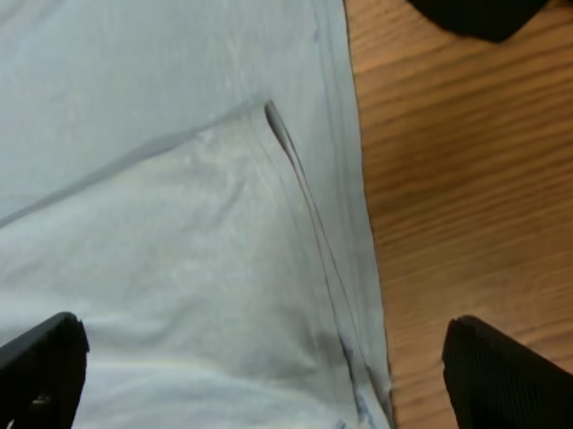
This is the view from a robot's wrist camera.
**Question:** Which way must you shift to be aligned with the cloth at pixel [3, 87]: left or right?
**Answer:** left

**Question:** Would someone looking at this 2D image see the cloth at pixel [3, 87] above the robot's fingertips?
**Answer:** yes

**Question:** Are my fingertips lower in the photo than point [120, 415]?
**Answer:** no

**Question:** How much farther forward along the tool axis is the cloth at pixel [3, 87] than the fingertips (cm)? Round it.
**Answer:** 20

